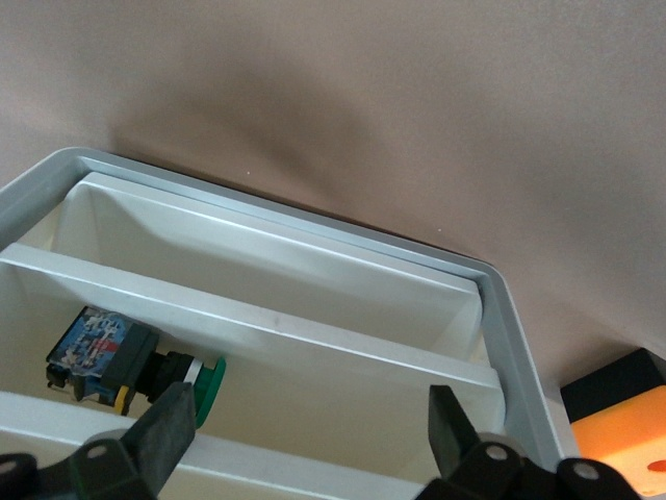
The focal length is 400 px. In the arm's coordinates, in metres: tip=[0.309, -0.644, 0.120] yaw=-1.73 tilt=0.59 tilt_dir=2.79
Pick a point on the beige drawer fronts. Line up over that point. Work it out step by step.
Beige drawer fronts: at (280, 318)
Going straight down, the gripper lands at: (310, 407)
Gap right in the picture ≈ -0.022 m
Gap up in the picture ≈ 0.005 m
Picture right, in the arm's axes = (cos(yaw), sin(yaw)) = (cos(-1.73), sin(-1.73)) = (-0.159, -0.987)
Picture up, in the arm's axes = (-sin(yaw), cos(yaw)) = (0.987, -0.159)
Move = gap right × picture right + gap up × picture up = -0.022 × (-0.159, -0.987) + 0.005 × (0.987, -0.159) = (0.008, 0.021) m
New position = tip + move = (0.309, -0.644) + (0.008, 0.021) = (0.317, -0.623) m
Length of the move = √(0.008² + 0.021²) = 0.022 m
Already lined up (within 0.02 m)? 0.022 ≥ 0.02, so no
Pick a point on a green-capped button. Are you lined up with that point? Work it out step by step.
Green-capped button: at (135, 364)
Going straight down, the gripper lands at: (310, 407)
Gap right in the picture ≈ -0.089 m
Gap up in the picture ≈ -0.010 m, ignoring height (the point only appears above the landing spot because of the viewpoint)
Picture right, in the arm's axes = (cos(yaw), sin(yaw)) = (cos(-1.73), sin(-1.73)) = (-0.159, -0.987)
Picture up, in the arm's axes = (-sin(yaw), cos(yaw)) = (0.987, -0.159)
Move = gap right × picture right + gap up × picture up = -0.089 × (-0.159, -0.987) + (-0.010) × (0.987, -0.159) = (0.004, 0.089) m
New position = tip + move = (0.309, -0.644) + (0.004, 0.089) = (0.313, -0.555) m
Length of the move = √(0.004² + 0.089²) = 0.089 m
Lined up (within 0.02 m)? 0.089 ≥ 0.02, so no
